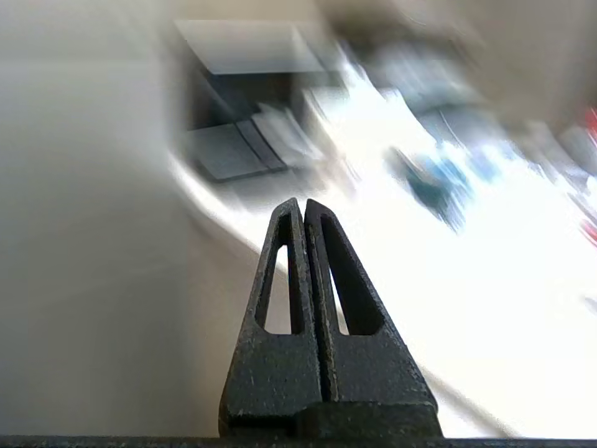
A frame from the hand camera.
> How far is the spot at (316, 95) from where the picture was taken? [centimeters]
Around 109.0 cm
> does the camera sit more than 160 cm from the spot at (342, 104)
Nope
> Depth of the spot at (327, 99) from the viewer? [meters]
Around 1.106 m
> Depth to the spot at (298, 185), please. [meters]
Around 0.789 m
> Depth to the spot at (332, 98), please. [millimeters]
Around 1113 mm
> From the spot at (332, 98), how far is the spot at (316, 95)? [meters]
Around 0.050 m
